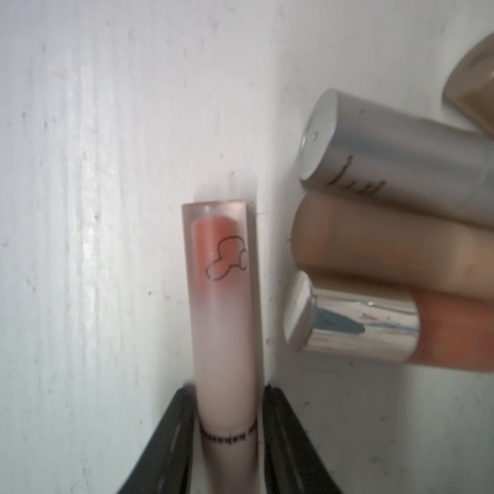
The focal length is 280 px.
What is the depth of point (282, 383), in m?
0.097
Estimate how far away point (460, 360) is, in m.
0.083
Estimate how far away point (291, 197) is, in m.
0.087
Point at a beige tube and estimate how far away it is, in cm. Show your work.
Pixel: (361, 239)
Edges: (429, 288), (441, 220)
Apparent size = sqrt((441 - 429)^2 + (288 - 220)^2) = 69 px
Actual size: about 1.9 cm
Depth = focal length * actual size / apparent size = 280 * 1.9 / 69 = 7.7 cm
